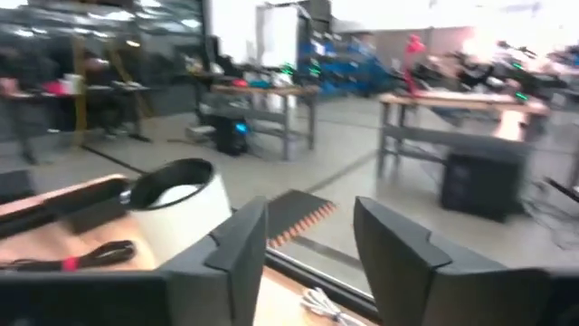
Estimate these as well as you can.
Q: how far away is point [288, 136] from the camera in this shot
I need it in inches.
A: 140 inches
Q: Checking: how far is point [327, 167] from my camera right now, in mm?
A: 3317 millimetres
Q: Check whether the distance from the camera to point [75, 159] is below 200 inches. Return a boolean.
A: true
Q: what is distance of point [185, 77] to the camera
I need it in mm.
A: 4784 millimetres
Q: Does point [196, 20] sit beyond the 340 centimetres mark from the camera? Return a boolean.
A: true
